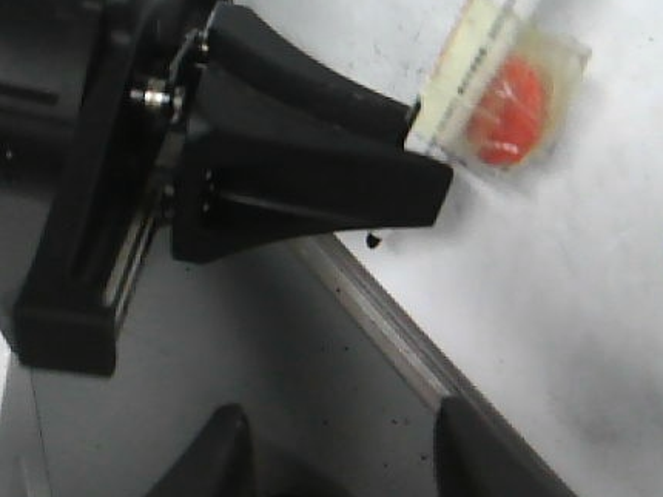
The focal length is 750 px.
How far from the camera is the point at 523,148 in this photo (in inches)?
8.32

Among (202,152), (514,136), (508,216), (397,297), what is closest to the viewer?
(202,152)

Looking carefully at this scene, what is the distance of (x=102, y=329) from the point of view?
16.0cm

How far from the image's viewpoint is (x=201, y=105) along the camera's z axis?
18.1cm

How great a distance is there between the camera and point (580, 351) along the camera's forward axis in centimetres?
22.2

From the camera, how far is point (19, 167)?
0.190m

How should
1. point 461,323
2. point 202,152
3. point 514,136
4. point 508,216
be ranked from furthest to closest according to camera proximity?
point 461,323, point 508,216, point 514,136, point 202,152

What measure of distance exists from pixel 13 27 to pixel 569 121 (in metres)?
0.145

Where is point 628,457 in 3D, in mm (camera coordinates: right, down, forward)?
(86, 60, 219)

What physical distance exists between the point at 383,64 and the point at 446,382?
0.365ft

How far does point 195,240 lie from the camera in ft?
0.678

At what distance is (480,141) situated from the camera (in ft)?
0.704

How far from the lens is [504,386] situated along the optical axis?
0.246 meters

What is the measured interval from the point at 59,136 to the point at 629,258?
5.94 inches

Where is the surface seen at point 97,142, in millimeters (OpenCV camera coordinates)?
(-51, -23, 166)

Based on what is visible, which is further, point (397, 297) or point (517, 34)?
point (397, 297)

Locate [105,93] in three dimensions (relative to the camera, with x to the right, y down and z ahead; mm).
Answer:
(-52, -35, 174)

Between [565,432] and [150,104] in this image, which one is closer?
[150,104]

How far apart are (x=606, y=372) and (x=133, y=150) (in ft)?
0.475

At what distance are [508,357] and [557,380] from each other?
18mm

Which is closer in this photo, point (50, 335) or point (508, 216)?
point (50, 335)

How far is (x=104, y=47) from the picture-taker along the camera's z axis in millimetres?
181

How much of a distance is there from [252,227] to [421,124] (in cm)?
5.7
